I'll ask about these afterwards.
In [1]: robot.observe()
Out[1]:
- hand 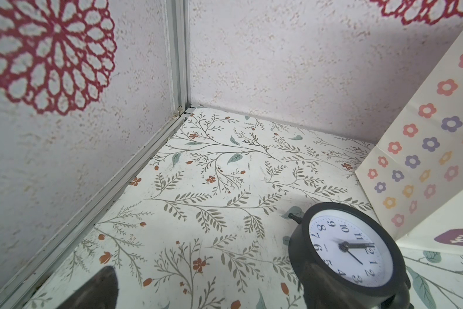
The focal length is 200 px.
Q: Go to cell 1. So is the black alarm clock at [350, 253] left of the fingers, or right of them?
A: right
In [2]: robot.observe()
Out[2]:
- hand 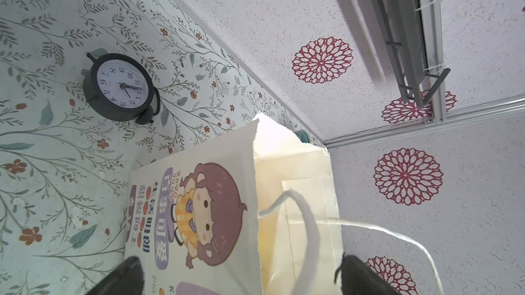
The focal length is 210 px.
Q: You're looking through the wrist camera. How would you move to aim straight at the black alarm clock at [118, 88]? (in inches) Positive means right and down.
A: [-7, -1]
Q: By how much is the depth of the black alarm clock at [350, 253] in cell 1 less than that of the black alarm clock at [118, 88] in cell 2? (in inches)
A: 5
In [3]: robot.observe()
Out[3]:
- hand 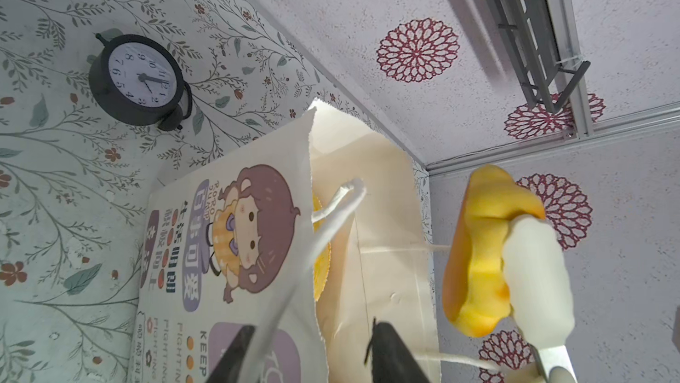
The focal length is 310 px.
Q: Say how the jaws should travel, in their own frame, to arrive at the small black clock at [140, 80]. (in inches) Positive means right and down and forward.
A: [-8, -1, +11]
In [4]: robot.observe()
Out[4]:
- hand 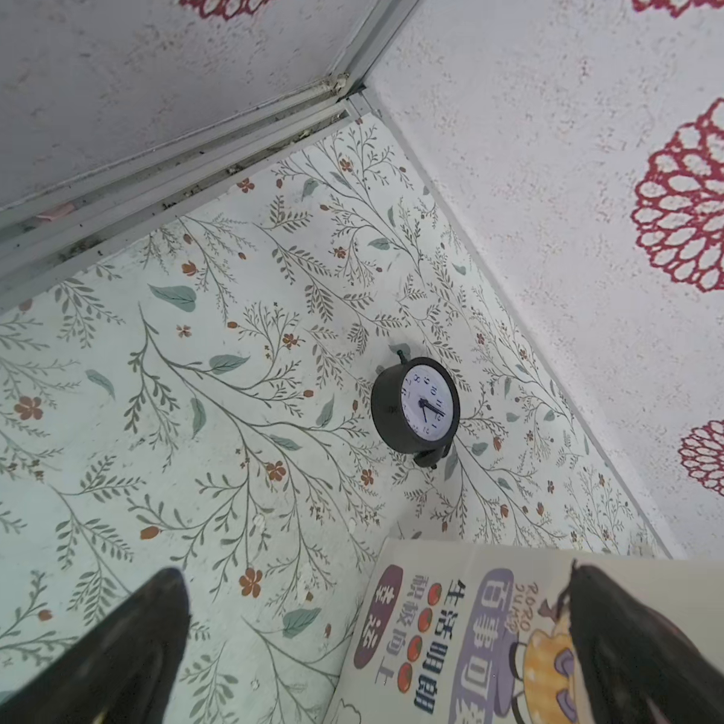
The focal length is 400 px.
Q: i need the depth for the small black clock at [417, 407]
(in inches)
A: 16
